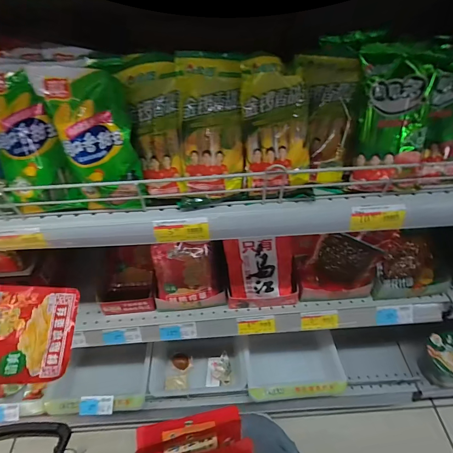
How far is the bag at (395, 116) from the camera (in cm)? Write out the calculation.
Edges: (396, 42), (385, 188)
True size ≈ 20.3 cm
Size in the image = sqrt((396 - 385)^2 + (188 - 42)^2) = 146 px
Focal length ≈ 320 px
Depth = focal length * true size / size in the image = 320 * 20.3 / 146 = 44.5 cm
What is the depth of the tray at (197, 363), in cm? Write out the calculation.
Edges: (149, 372), (244, 365)
True size ≈ 25.9 cm
Size in the image = sqrt((244 - 149)^2 + (372 - 365)^2) = 95 px
Depth = focal length * true size / size in the image = 320 * 25.9 / 95 = 87.2 cm
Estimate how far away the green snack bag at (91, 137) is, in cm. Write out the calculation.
Edges: (64, 65), (131, 209)
True size ≈ 20.6 cm
Size in the image = sqrt((131 - 64)^2 + (209 - 65)^2) = 159 px
Depth = focal length * true size / size in the image = 320 * 20.6 / 159 = 41.5 cm
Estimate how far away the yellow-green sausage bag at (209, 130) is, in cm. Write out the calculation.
Edges: (206, 53), (212, 191)
True size ≈ 18.7 cm
Size in the image = sqrt((212 - 206)^2 + (191 - 53)^2) = 138 px
Depth = focal length * true size / size in the image = 320 * 18.7 / 138 = 43.4 cm
